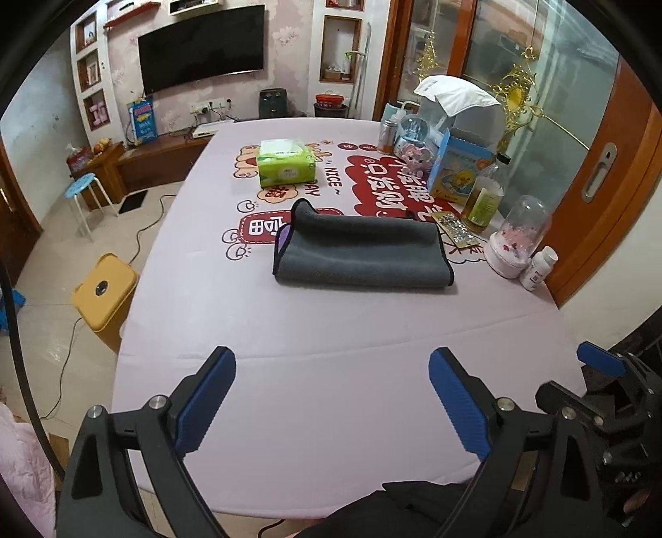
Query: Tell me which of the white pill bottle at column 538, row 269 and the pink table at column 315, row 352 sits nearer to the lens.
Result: The pink table
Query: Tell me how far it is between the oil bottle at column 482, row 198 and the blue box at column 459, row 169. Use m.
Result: Approx. 0.108 m
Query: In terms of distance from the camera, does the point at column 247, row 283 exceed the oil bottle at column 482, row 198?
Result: No
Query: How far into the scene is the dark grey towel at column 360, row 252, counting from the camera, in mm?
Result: Approx. 436 mm
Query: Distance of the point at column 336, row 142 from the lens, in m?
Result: Approx. 0.744 m
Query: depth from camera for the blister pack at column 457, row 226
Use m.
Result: Approx. 0.516 m
